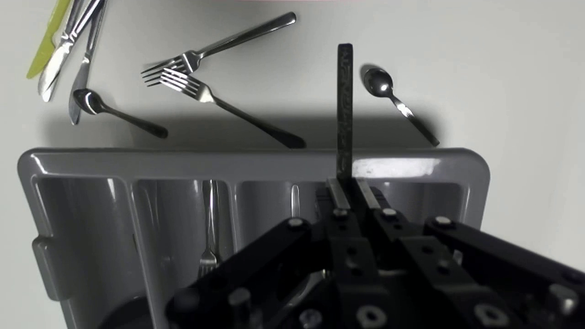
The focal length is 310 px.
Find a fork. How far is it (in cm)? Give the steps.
Pixel: (175, 80)
Edges: (163, 73), (305, 145)
Apparent size = sqrt((305 - 163)**2 + (145 - 73)**2) = 159 px
Actual size ~ 20.8 cm
Distance from the camera = focal length * actual size / apparent size = 310 * 20.8 / 159 = 40.6 cm
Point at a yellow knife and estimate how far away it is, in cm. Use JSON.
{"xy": [45, 50], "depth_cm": 41.6}
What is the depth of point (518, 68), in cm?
36.5
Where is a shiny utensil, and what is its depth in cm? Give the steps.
Pixel: (183, 63)
Edges: (145, 80), (295, 19)
Apparent size = sqrt((295 - 145)**2 + (80 - 19)**2) = 162 px
Actual size ~ 21.2 cm
Distance from the camera = focal length * actual size / apparent size = 310 * 21.2 / 162 = 40.6 cm
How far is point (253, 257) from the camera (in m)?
0.101
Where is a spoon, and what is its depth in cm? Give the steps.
Pixel: (88, 99)
Edges: (73, 93), (159, 137)
Apparent size = sqrt((159 - 73)**2 + (137 - 93)**2) = 97 px
Actual size ~ 12.9 cm
Distance from the camera = focal length * actual size / apparent size = 310 * 12.9 / 97 = 41.2 cm
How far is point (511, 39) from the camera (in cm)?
35.6
